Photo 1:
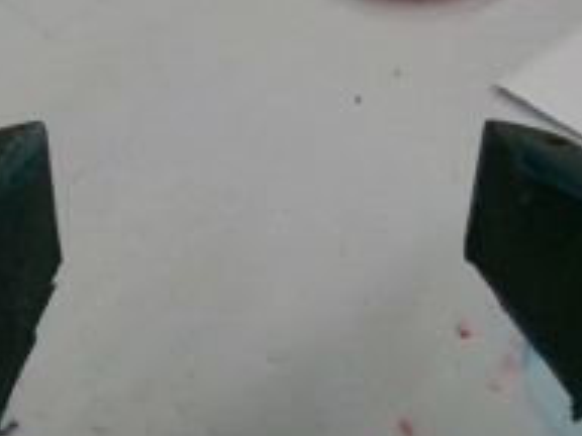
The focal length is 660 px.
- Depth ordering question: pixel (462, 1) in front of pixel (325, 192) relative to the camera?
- No.
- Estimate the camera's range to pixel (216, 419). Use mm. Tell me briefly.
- Estimated at 162mm.
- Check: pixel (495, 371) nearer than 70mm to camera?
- No.
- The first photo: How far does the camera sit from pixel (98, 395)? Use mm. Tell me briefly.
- About 169mm from the camera.
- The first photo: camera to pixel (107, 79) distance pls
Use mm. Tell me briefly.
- Approximately 247mm.
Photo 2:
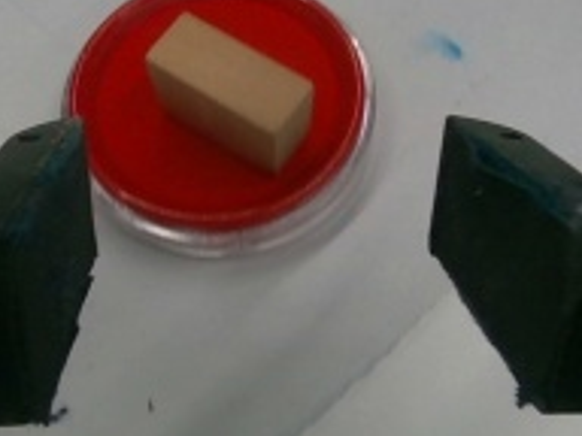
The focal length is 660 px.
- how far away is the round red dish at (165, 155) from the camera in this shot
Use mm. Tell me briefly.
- Roughly 161mm.
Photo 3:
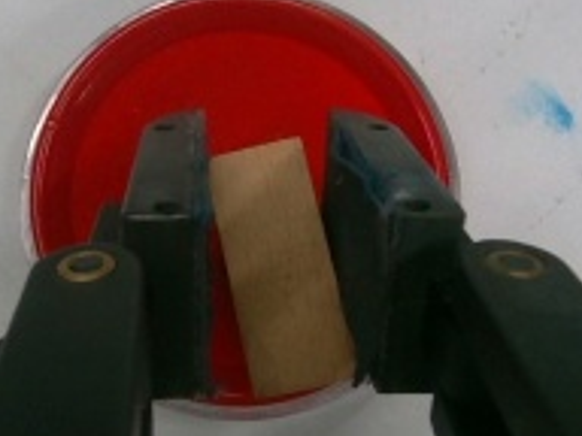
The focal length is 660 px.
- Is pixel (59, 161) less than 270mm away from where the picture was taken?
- Yes.
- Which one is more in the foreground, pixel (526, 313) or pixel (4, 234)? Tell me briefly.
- Pixel (526, 313) is closest.
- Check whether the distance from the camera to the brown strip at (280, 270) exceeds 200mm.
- No.
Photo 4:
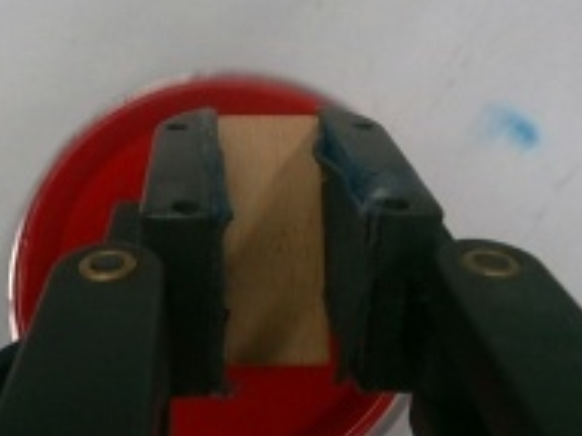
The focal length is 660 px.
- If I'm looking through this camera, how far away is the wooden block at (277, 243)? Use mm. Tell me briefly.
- About 103mm from the camera.
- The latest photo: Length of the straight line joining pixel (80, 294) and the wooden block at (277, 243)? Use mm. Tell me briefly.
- That's roughly 39mm.
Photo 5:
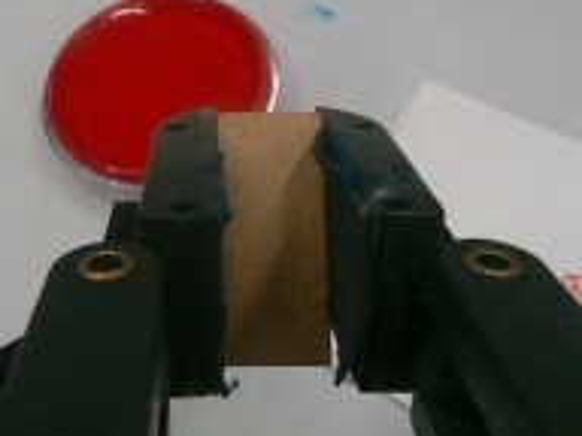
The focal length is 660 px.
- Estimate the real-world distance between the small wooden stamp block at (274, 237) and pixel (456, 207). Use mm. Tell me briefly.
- It's about 119mm.
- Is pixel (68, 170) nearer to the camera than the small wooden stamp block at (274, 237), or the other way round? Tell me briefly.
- I'd say the small wooden stamp block at (274, 237).
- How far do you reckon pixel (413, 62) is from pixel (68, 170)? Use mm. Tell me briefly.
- 125mm
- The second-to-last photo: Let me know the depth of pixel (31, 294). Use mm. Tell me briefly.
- Its depth is about 119mm.
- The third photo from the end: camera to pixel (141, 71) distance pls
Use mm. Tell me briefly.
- I'd estimate 122mm.
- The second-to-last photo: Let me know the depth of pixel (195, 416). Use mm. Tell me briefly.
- Pixel (195, 416) sits about 116mm away.
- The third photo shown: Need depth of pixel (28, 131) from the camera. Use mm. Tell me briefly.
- Close to 132mm.
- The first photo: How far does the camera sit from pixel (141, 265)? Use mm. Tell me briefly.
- Roughly 193mm from the viewpoint.
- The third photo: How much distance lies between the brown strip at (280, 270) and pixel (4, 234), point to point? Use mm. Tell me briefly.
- approx 62mm
